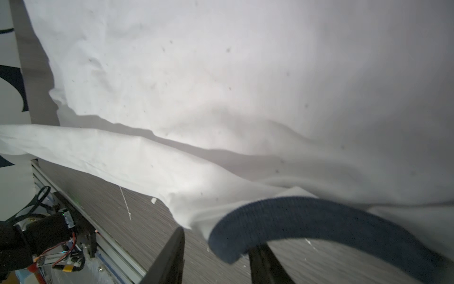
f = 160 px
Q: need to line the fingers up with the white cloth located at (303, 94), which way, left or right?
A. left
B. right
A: B
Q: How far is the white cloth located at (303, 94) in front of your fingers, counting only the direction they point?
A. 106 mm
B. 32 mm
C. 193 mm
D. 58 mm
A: B
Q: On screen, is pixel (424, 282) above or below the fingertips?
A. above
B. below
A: B
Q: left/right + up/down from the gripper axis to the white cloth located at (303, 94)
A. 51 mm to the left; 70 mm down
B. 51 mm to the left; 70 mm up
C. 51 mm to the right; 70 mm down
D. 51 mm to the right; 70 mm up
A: D
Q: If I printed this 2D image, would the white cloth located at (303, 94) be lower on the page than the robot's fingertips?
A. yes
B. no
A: B
